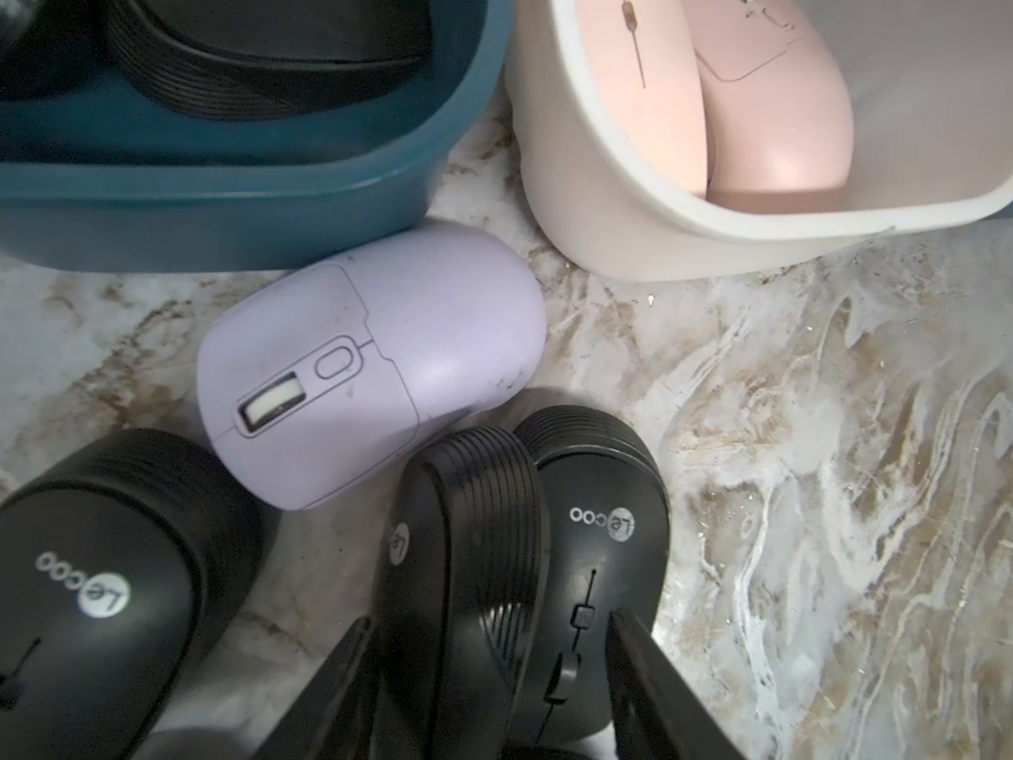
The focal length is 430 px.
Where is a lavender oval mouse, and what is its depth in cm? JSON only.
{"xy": [394, 339], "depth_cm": 11.1}
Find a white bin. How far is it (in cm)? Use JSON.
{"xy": [943, 67], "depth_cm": 14.9}
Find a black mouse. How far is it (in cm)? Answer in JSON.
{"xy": [604, 492], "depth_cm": 12.4}
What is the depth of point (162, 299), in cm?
13.4
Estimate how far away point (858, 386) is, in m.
0.187
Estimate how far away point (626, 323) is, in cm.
16.6
